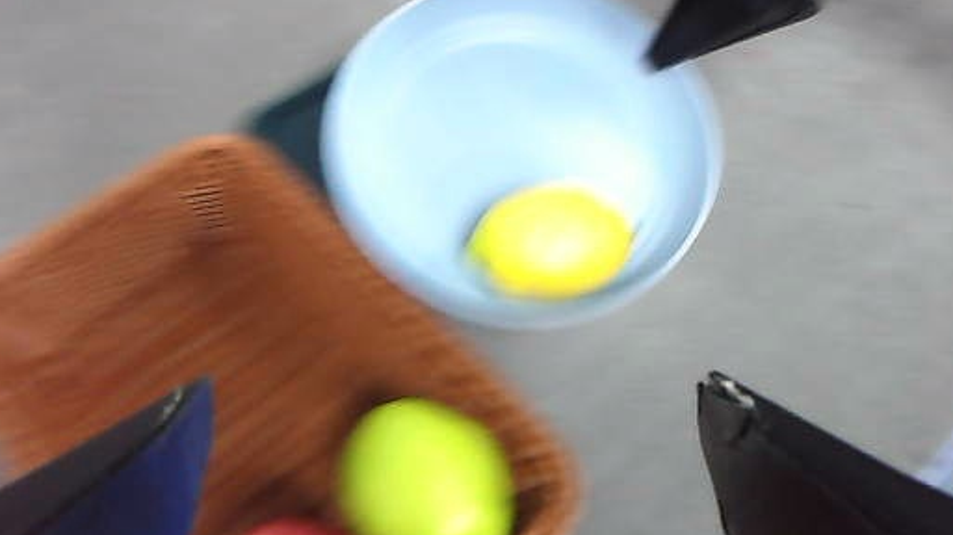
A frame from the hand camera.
**Checking: how far is the green apple at x=428, y=496 from my camera right now?
[A] 5.2 cm [B] 9.9 cm [C] 36.2 cm [D] 19.0 cm**
C

**how far from the brown wicker basket at x=208, y=268 are the gripper tips right now
[A] 40.2 cm [B] 77.1 cm [C] 21.0 cm [D] 10.9 cm**
A

**To get my fingers lined up with the green apple at x=428, y=496, which way and how far do I move sideways?**
1.4 cm left

**How far are the fingers' ends from the light-blue plate at x=502, y=84?
[A] 129.3 cm [B] 70.5 cm [C] 38.4 cm**
C

**What is the up/down distance the TCP must travel in the tool frame to align with the green apple at x=428, y=496?
[A] 16.1 cm down [B] 16.1 cm up**
A

